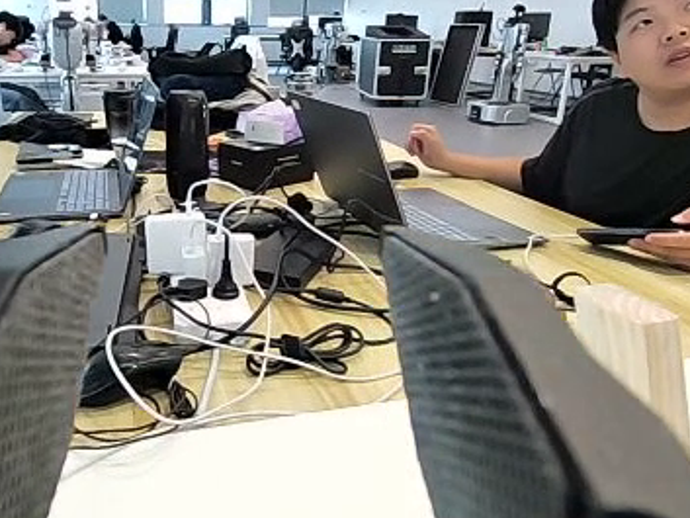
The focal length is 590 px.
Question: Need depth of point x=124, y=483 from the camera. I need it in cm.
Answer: approx. 43.8 cm

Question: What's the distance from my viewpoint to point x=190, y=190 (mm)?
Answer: approx. 1162 mm

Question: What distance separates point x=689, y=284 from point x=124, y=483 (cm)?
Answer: approx. 80.6 cm

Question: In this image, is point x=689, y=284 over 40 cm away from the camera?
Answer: yes

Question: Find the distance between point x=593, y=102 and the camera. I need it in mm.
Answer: approx. 1210 mm

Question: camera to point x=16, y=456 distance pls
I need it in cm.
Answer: approx. 6.7 cm

